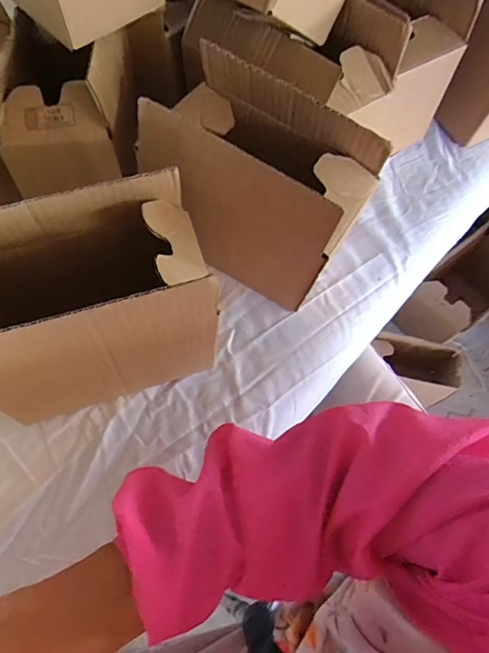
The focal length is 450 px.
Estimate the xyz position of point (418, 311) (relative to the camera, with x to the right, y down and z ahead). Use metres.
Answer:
(0.413, -0.036, 1.100)

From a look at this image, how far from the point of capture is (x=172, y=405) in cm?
40.2

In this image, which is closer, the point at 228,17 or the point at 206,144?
the point at 206,144

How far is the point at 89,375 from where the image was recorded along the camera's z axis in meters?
0.335

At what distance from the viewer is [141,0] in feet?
1.174

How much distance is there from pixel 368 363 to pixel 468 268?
0.810 m

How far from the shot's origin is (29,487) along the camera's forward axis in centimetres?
36.5

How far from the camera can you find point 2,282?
31.5 centimetres

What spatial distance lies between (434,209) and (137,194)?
358mm

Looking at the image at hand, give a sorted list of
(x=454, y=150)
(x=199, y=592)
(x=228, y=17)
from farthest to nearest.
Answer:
1. (x=454, y=150)
2. (x=228, y=17)
3. (x=199, y=592)

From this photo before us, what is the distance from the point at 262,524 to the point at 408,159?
467 mm

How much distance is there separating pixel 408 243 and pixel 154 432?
1.093 feet

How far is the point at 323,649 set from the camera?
313 mm

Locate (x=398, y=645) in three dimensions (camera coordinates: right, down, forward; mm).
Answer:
(84, 175, 250)

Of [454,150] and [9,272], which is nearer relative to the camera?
[9,272]

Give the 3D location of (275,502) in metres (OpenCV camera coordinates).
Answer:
(0.017, 0.097, 0.249)

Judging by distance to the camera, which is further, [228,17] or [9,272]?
[228,17]

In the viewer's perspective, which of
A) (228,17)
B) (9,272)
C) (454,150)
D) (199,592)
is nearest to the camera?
(199,592)

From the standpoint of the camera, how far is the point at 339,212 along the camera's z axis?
1.007 ft

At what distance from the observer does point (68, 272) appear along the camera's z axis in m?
0.333

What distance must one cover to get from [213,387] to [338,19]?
345mm

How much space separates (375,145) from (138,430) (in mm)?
298

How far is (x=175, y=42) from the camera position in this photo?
45.3 centimetres
